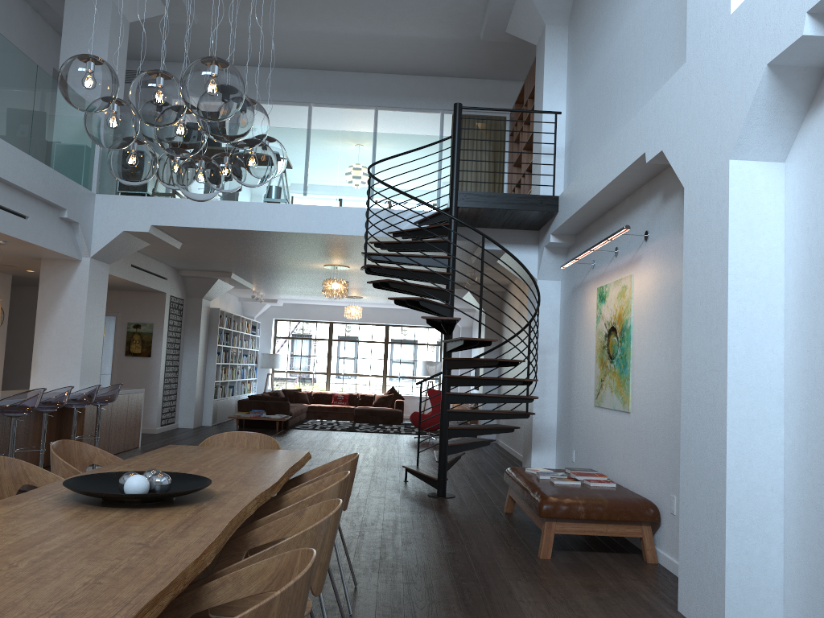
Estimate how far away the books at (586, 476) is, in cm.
631.8
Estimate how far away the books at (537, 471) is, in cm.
658.8
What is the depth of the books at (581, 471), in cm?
663.6
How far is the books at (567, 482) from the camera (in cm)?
600.8
